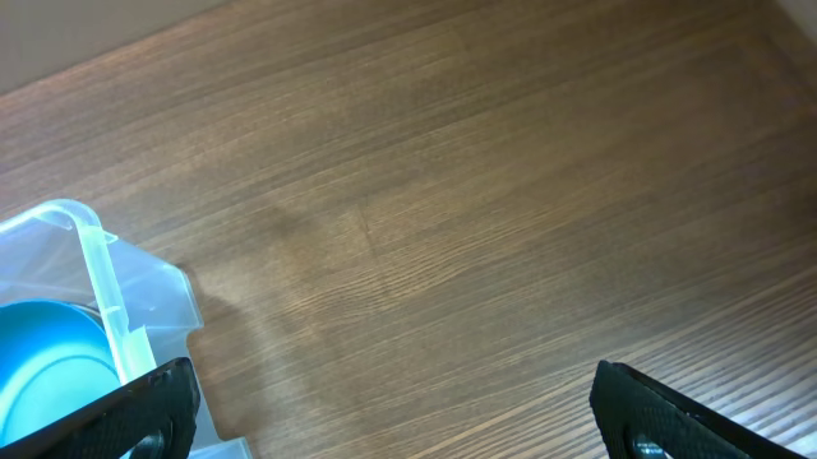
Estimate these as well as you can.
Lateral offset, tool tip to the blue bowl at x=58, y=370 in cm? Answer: left by 28.7
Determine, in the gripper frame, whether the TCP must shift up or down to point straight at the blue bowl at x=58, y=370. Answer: down
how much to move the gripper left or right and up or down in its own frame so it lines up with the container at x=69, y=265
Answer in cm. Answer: left by 25.7 / down by 8.5
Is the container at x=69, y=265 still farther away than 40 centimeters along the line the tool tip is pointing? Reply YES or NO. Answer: NO
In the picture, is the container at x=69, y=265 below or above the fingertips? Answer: above
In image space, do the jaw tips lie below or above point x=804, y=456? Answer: above
